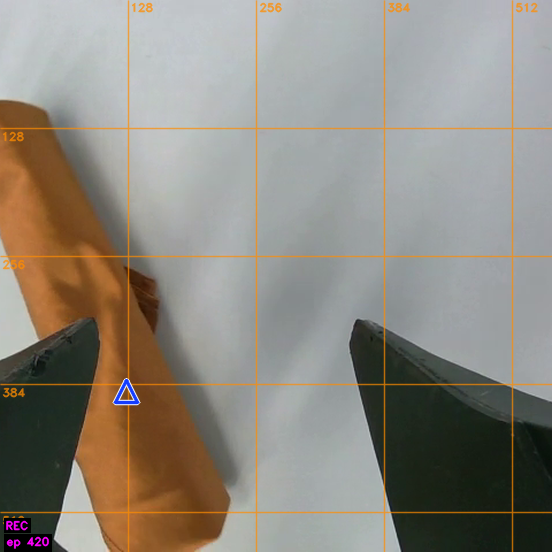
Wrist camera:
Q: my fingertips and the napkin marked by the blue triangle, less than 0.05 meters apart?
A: No
